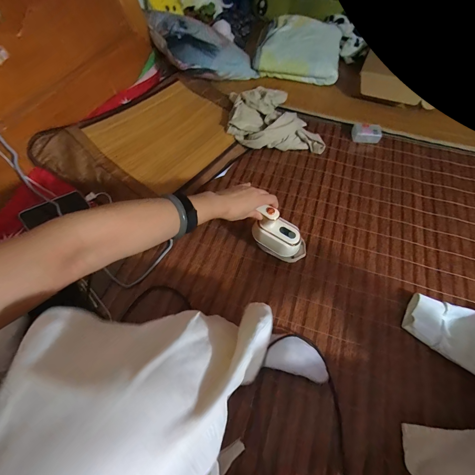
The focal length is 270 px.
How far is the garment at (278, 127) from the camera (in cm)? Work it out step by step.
Opposite edges: (226, 132), (323, 140)
Physical size ≈ 33.0 cm
Size in pixels = √((323 − 226)² + (140 − 132)²) = 97 px
Distance from the camera = focal length × physical size ÷ size in pixels = 270 × 33.0 ÷ 97 = 91.9 cm
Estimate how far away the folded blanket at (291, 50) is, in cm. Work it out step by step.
Opposite edges: (253, 58), (339, 58)
Physical size ≈ 36.6 cm
Size in pixels = 339 − 253 = 86 px
Distance from the camera = focal length × physical size ÷ size in pixels = 270 × 36.6 ÷ 86 = 114.9 cm
